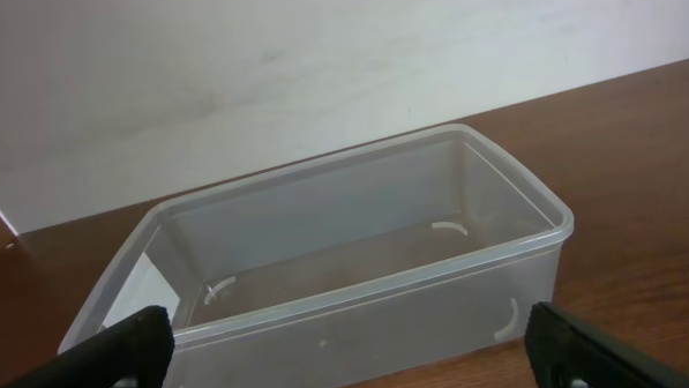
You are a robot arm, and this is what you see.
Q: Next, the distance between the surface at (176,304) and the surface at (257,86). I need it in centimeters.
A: About 34.9 cm.
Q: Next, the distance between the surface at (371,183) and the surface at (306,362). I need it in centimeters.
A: About 18.4 cm.
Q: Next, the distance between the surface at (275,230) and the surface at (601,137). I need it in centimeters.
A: About 42.2 cm.
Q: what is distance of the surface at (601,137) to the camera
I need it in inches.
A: About 18.4 in.
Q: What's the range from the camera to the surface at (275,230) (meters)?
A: About 0.389 m.
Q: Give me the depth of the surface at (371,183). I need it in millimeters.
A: About 373 mm.
